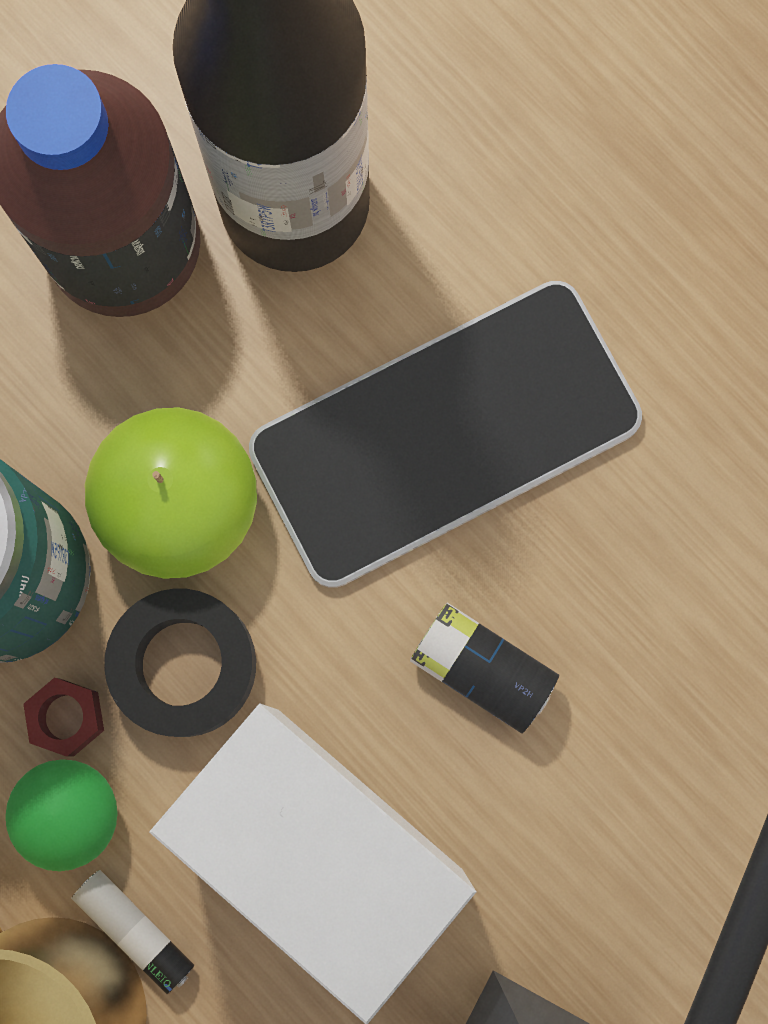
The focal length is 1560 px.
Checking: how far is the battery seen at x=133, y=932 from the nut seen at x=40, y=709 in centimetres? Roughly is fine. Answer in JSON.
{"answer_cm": 9}
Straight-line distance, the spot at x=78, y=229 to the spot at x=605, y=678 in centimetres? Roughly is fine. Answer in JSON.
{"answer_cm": 25}
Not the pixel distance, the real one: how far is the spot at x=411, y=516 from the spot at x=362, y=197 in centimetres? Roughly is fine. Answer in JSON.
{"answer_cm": 12}
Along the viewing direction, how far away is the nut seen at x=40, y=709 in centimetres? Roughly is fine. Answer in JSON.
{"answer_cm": 58}
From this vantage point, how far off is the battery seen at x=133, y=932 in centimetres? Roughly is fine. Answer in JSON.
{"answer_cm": 57}
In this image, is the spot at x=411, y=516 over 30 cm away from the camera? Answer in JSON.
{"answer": true}
